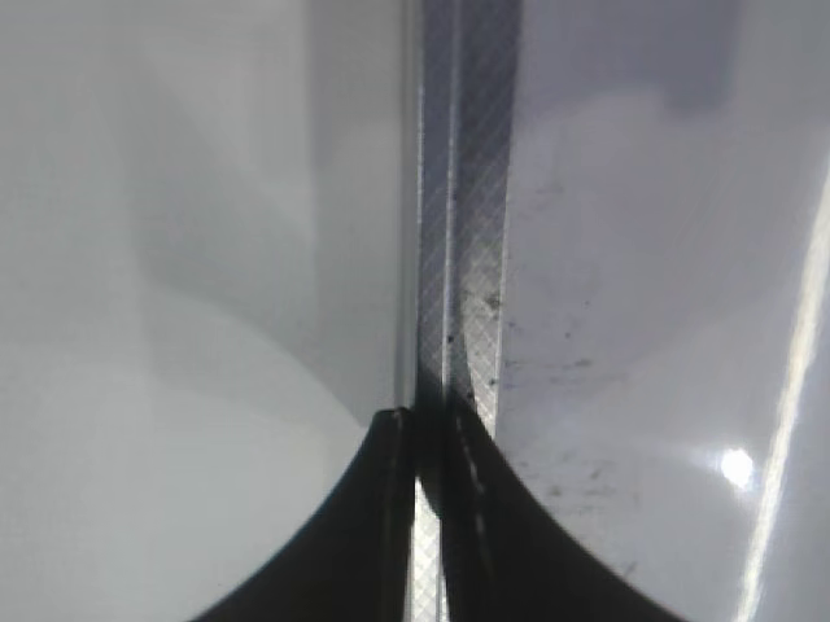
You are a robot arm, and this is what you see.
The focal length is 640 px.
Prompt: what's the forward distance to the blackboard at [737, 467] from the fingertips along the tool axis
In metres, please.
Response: 0.011

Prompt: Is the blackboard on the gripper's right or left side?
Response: right

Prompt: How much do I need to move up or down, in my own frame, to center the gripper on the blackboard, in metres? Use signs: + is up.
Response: -0.010

